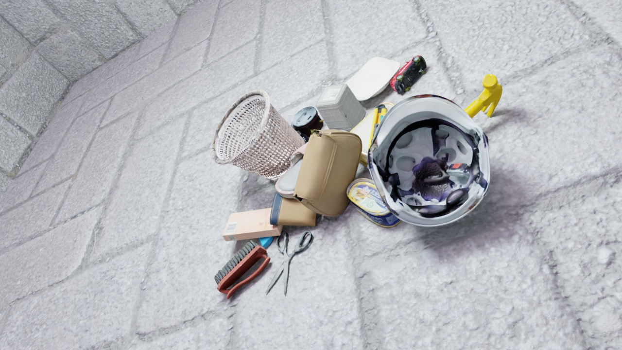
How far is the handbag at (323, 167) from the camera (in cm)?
104.5
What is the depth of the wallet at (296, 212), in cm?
110.0
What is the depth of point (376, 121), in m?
1.069
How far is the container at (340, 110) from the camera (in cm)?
123.6
